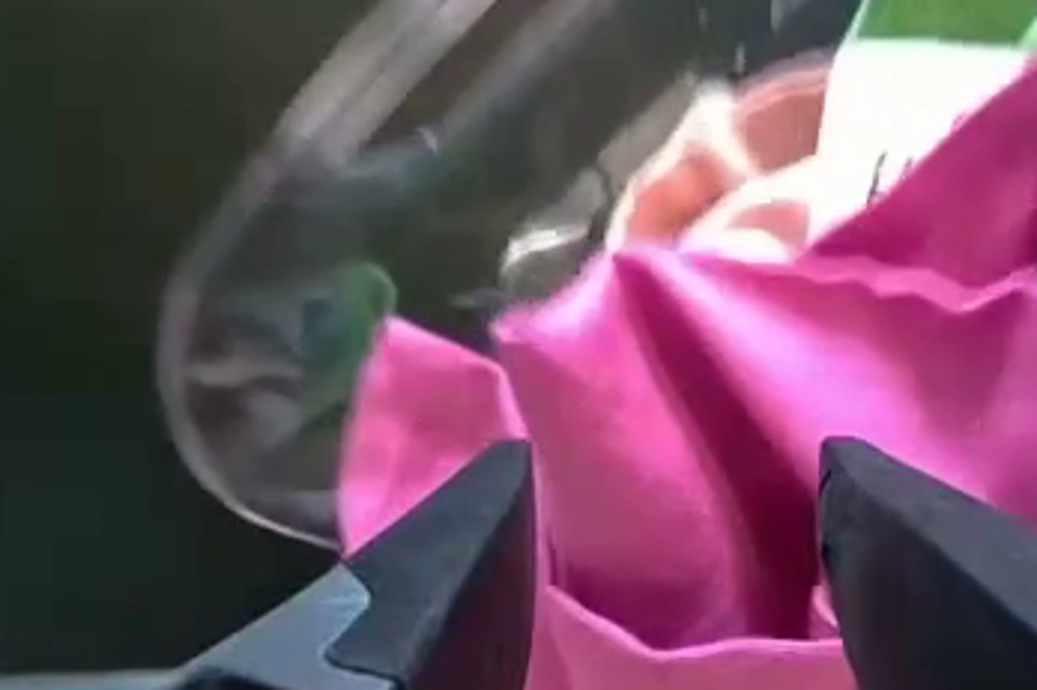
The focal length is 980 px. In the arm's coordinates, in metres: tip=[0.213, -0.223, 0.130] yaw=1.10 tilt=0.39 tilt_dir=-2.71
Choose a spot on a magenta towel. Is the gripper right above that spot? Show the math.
Magenta towel: pixel (670, 476)
Where the gripper would land: (735, 419)
Error right in the picture ≈ -0.008 m
Error up in the picture ≈ -0.009 m
Picture right, in the arm's axes = (cos(yaw), sin(yaw)) = (cos(1.10), sin(1.10)) = (0.454, 0.891)
Picture up, in the arm's axes = (-sin(yaw), cos(yaw)) = (-0.891, 0.454)
Move = error right × picture right + error up × picture up = -0.008 × (0.454, 0.891) + (-0.009) × (-0.891, 0.454) = (0.004, -0.011) m
Target = tip + move = (0.213, -0.223) + (0.004, -0.011) = (0.217, -0.234) m
Distance to move = √(0.004² + (-0.011)²) = 0.012 m
Lined up (within 0.02 m)? 0.012 < 0.02, so yes
